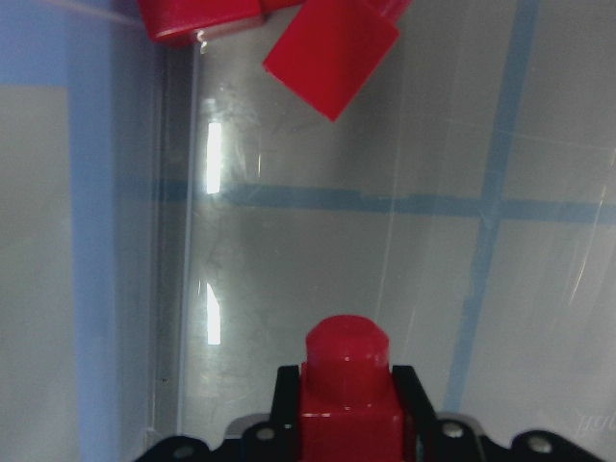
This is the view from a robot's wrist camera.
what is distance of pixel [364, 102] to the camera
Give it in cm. 19.0
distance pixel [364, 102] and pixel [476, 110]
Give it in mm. 50
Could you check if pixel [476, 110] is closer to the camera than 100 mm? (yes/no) No
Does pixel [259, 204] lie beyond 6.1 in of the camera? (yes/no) Yes
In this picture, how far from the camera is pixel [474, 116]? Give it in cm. 19.6
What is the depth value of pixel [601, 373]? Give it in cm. 24.7
